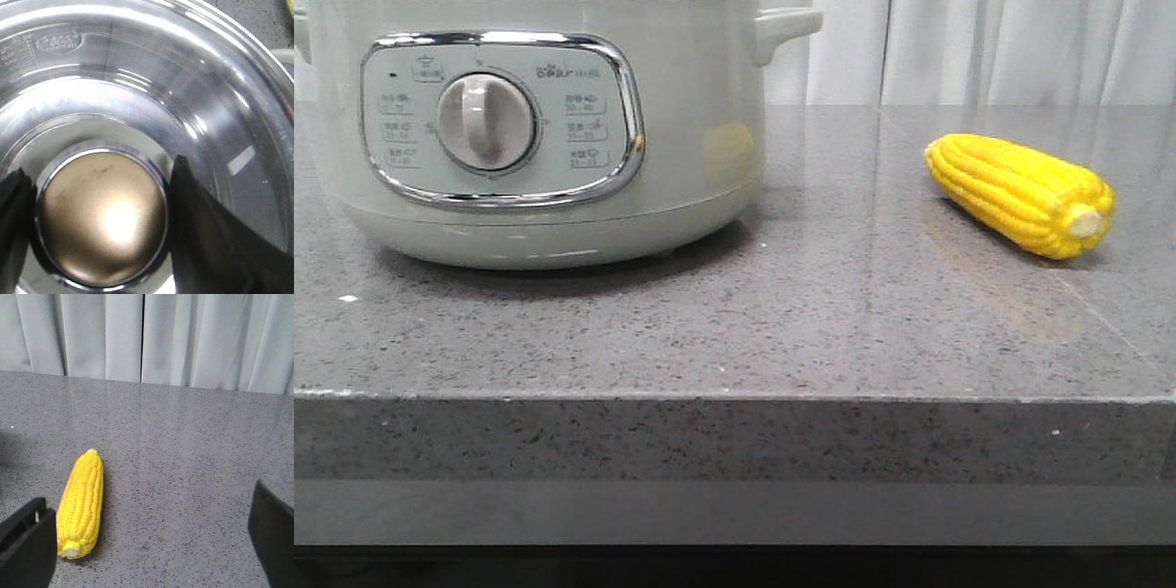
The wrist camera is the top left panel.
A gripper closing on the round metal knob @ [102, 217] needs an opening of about 4 cm.
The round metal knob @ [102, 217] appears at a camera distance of 10 cm.
